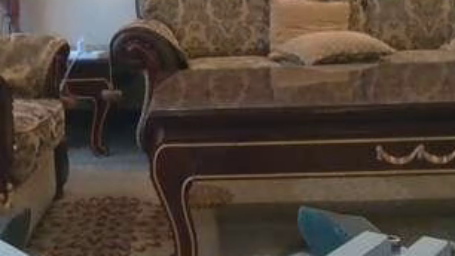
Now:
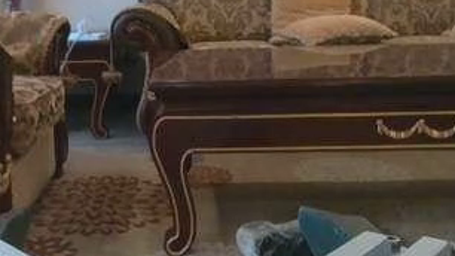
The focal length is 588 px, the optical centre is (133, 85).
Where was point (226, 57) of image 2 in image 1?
[225, 75]
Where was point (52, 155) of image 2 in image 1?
[53, 178]
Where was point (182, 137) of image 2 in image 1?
[182, 164]
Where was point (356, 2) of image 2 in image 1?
[354, 16]
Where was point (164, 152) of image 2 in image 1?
[164, 176]
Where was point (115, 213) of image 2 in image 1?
[116, 237]
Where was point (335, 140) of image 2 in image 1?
[335, 166]
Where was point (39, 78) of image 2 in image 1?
[39, 102]
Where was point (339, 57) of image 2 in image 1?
[338, 74]
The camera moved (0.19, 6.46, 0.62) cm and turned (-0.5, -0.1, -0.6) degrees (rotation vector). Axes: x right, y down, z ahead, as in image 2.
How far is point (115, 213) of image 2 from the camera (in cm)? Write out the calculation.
Match in image 1: (116, 237)
Lens distortion: small
Corrected for the turn = (116, 237) rotated by (0.5, 0.1, 0.6) degrees = (116, 231)
Parallax in y = 231 - 213 = 18 px
Pixels from centre = 231 - 85 = 146 px
Depth = (focal length * move down - pixels from centre * move ahead) / parallax = (588 * 6.46 - 146 * 0.62) / 18 = (3798.48 - 90.52) / 18 = 3707.96 / 18 = 206.0 cm
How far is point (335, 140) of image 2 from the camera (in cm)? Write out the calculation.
Match in image 1: (335, 166)
Lens distortion: small
Corrected for the turn = (335, 166) rotated by (0.5, 0.1, 0.6) degrees = (335, 163)
Parallax in y = 163 - 140 = 23 px
Pixels from centre = 163 - 85 = 78 px
Depth = (focal length * move down - pixels from centre * move ahead) / parallax = (588 * 6.46 - 78 * 0.62) / 23 = (3798.48 - 48.36) / 23 = 3750.12 / 23 = 163.0 cm
